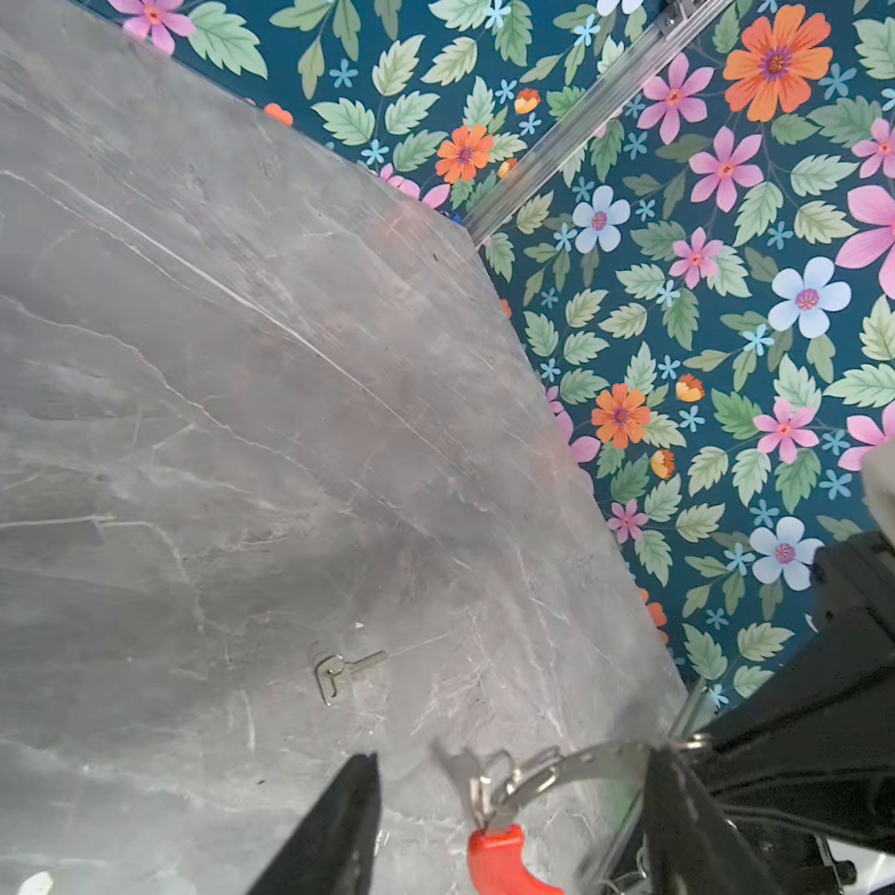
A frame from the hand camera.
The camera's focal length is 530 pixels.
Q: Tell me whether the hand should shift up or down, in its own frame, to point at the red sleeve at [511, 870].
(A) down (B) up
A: (A) down
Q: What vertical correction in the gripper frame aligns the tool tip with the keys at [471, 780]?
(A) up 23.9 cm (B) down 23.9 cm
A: (B) down 23.9 cm
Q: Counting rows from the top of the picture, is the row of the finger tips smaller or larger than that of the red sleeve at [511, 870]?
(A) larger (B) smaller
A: (B) smaller
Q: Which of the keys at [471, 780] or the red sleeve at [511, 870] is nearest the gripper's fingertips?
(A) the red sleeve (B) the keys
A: (A) the red sleeve
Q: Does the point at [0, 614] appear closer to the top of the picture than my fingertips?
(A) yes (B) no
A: (A) yes
